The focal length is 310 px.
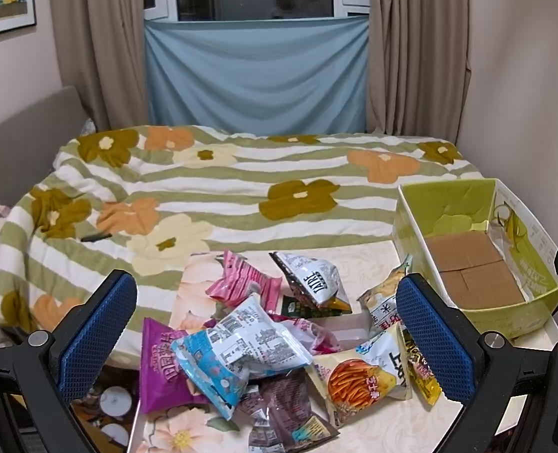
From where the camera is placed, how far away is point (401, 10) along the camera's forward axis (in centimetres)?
108.1

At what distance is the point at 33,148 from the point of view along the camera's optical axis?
3.218 feet

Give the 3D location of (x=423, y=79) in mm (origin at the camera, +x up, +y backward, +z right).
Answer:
(781, -1416, 808)

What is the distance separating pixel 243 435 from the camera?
0.335 meters

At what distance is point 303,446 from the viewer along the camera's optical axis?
0.289m

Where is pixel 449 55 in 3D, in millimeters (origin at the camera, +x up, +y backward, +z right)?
(861, -1253, 915)

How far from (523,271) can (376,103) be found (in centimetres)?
122.9

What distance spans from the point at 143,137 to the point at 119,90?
0.337 m

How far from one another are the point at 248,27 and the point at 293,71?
1.120 ft

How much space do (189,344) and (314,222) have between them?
0.737 meters

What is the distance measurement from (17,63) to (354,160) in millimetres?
1668

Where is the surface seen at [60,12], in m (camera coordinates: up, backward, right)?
(1.099, -1.028, -1.180)

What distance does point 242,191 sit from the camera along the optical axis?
1142 millimetres

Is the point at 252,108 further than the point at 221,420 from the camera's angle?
Yes

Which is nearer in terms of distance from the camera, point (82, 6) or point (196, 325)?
point (196, 325)

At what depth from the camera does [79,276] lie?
0.732 m

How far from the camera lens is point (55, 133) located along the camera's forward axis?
3.674 ft

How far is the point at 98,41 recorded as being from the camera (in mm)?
1133

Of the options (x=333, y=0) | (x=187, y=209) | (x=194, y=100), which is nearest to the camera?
(x=187, y=209)

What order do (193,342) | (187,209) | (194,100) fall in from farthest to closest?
(194,100), (187,209), (193,342)

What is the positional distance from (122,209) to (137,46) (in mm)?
881

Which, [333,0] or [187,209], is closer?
[187,209]

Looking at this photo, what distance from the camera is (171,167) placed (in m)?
1.239
